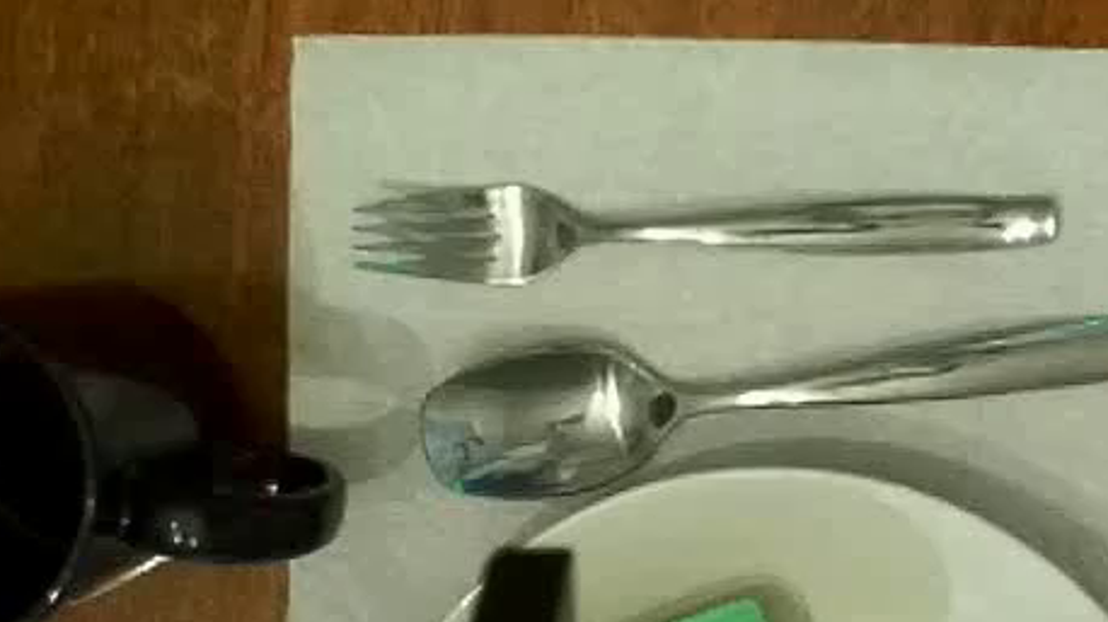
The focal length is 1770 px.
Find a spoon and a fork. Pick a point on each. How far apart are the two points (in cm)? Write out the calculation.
Spoon: at (540, 424), depth ≈ 45.0 cm
Fork: at (497, 235), depth ≈ 46.3 cm
Difference across the image ≈ 5.1 cm
Depth difference = 46.3 - 45.0 = 1.3 cm
Distance = sqrt(difference across the image^2 + depth difference^2) = sqrt(5.1^2 + 1.3^2) = 5.3 cm
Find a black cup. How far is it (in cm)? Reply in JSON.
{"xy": [3, 461], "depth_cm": 47.8}
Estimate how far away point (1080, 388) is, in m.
0.460
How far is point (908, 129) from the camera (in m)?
0.457
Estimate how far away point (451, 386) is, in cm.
44.9
